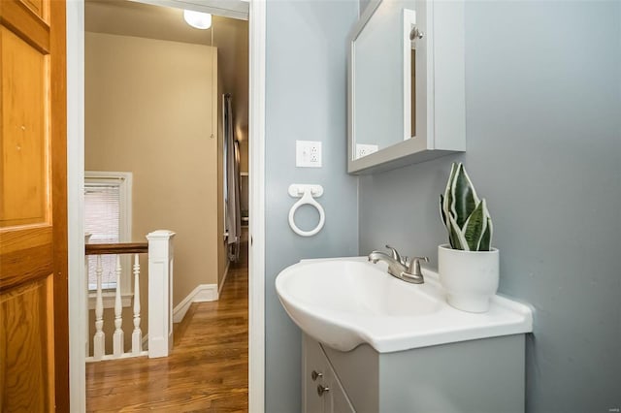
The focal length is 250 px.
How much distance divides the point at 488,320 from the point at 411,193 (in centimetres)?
48

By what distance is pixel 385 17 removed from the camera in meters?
0.94

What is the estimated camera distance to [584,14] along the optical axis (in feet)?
1.47

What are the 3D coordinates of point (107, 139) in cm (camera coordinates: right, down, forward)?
(-200, -66, 251)

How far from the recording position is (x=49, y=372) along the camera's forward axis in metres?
0.88

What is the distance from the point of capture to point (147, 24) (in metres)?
2.38

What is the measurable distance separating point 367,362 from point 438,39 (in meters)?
0.79

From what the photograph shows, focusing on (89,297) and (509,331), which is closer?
(509,331)

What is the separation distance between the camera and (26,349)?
0.78m

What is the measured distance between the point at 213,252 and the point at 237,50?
7.32 feet

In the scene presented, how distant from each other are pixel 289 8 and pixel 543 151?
1182 mm

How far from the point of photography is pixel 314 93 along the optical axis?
119 cm

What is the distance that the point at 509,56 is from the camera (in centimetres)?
57

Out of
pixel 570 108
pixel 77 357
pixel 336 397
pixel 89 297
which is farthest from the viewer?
pixel 89 297

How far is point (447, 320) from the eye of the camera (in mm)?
485

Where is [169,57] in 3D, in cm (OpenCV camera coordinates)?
(-146, -154, 263)

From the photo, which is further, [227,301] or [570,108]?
[227,301]

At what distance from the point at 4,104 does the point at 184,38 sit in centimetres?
240

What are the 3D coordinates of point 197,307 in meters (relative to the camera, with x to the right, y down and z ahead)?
(-1.16, 1.04, 2.62)

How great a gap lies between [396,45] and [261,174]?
2.30 ft

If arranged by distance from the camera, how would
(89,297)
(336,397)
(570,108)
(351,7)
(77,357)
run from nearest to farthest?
(570,108)
(336,397)
(77,357)
(351,7)
(89,297)

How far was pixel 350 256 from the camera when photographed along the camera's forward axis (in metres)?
1.24

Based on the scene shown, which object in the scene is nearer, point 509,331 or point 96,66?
point 509,331
